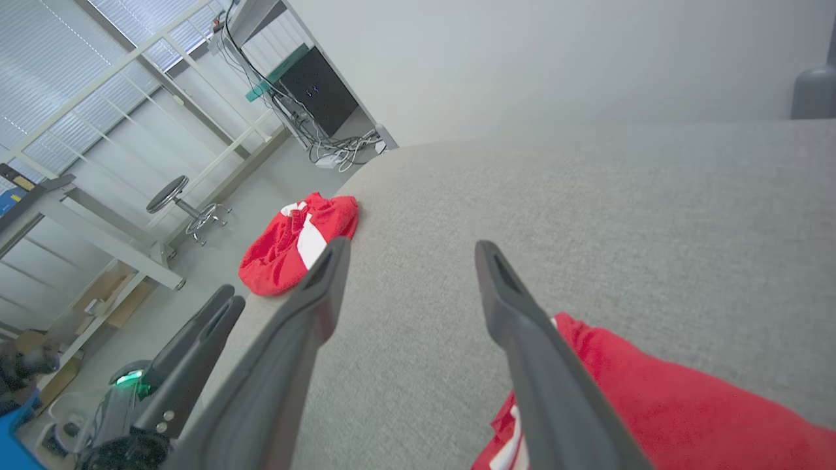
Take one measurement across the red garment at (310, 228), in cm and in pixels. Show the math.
Actual size ≈ 20.1 cm
Edges: (244, 284), (348, 196)
Apparent size = √((348 - 244)² + (284 - 196)²) = 136 px
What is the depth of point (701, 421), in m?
0.122
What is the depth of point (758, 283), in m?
0.163
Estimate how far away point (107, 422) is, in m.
0.168
